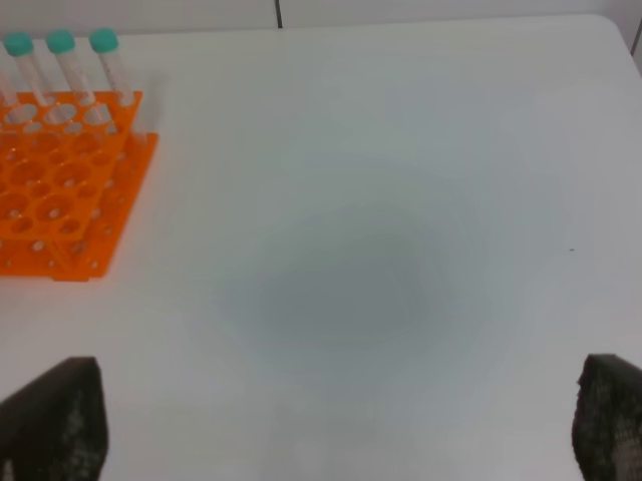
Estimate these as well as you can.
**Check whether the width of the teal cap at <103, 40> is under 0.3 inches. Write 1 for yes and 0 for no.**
0

